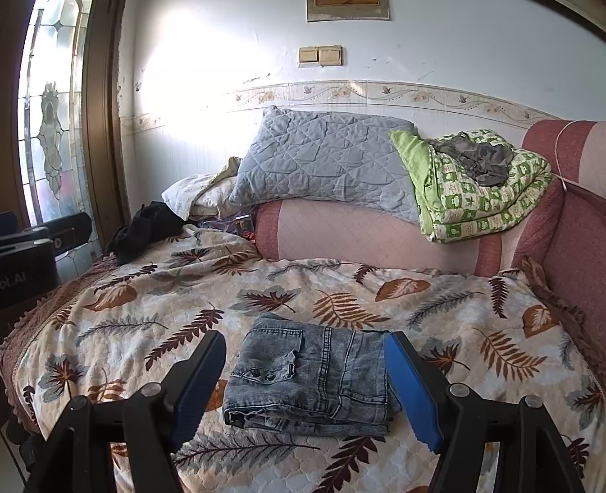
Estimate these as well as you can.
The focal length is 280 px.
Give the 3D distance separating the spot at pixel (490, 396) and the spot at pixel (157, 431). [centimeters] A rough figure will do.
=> Somewhere around 47 centimeters.
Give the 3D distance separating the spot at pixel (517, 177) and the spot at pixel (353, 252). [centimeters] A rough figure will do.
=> Somewhere around 54 centimeters.
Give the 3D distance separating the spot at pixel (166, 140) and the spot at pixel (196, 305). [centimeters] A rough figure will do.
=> Somewhere around 97 centimeters.
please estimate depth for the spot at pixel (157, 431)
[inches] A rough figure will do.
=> The depth is 2 inches.
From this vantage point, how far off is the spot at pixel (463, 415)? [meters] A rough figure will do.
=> Looks like 0.06 meters.
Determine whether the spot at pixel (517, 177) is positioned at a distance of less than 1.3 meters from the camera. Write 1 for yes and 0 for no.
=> 1
